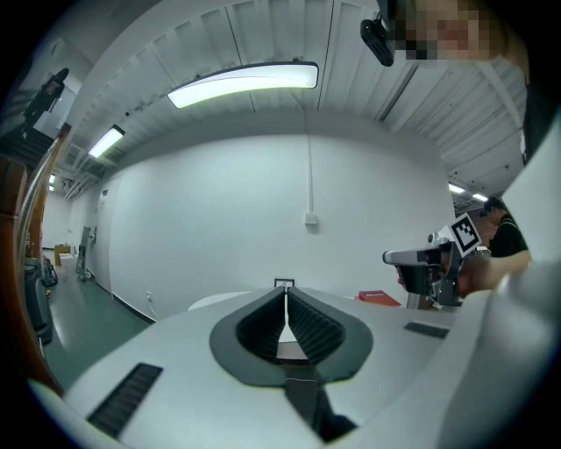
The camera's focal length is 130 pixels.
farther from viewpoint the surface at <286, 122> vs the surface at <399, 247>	the surface at <286, 122>
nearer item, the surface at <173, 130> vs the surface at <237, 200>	the surface at <237, 200>
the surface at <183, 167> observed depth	119.4 cm
